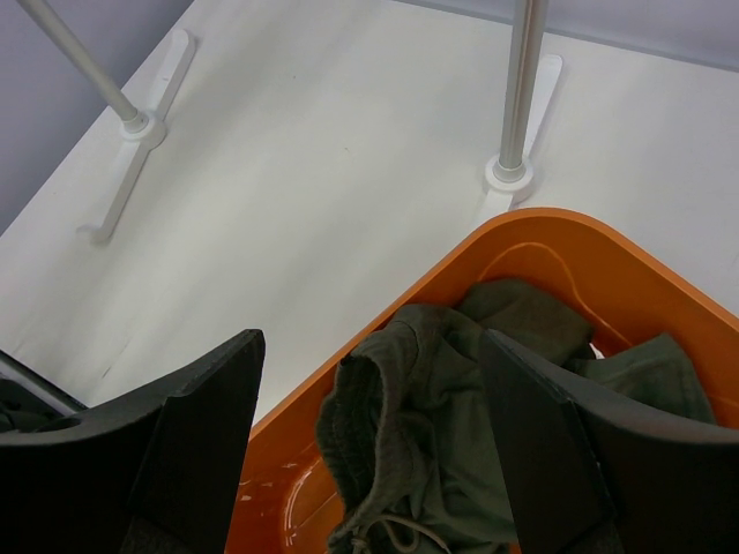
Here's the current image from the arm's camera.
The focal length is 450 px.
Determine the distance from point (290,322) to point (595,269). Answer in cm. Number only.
31.8
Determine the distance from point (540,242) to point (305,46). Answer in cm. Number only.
50.9
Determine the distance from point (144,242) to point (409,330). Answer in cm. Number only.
44.0
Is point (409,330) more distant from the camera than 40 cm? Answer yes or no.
no
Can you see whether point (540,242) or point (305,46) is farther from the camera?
point (305,46)
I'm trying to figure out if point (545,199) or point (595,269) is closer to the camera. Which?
point (595,269)
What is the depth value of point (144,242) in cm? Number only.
58.9
